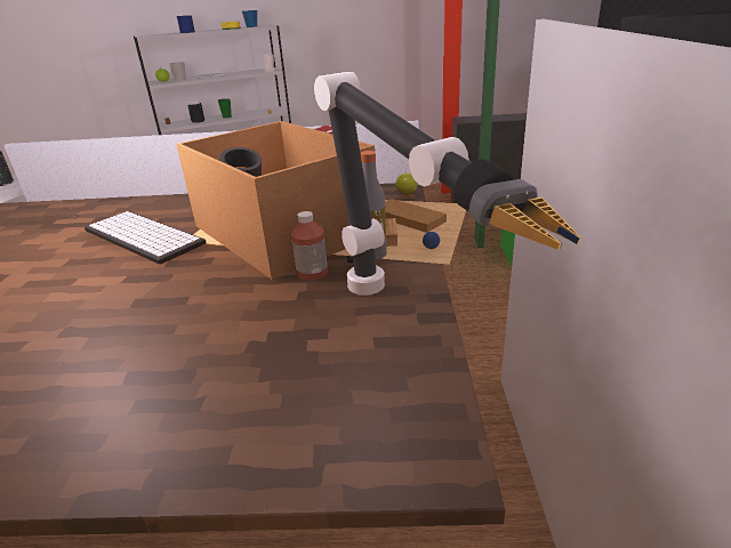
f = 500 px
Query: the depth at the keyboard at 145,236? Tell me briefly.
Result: Somewhere near 49.1 inches.
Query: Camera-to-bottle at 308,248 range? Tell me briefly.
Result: The bottle at 308,248 sits about 39.6 inches away.
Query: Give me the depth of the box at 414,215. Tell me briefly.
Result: Somewhere near 49.3 inches.
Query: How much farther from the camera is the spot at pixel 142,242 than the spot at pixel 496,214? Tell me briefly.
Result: About 25.4 inches.
